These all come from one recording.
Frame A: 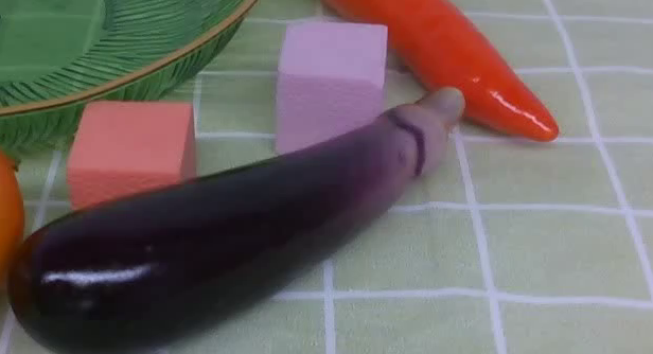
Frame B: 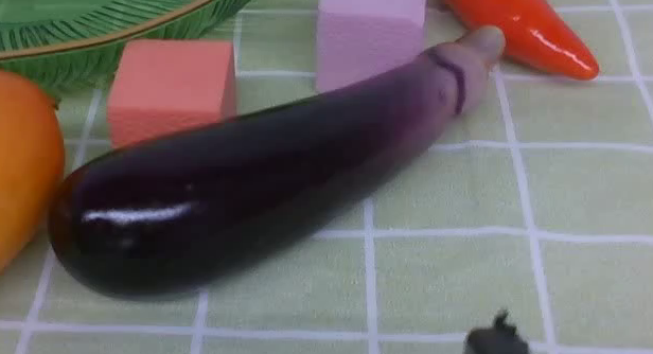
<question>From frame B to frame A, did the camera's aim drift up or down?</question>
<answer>Up</answer>
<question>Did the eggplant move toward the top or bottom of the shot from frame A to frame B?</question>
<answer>Top</answer>
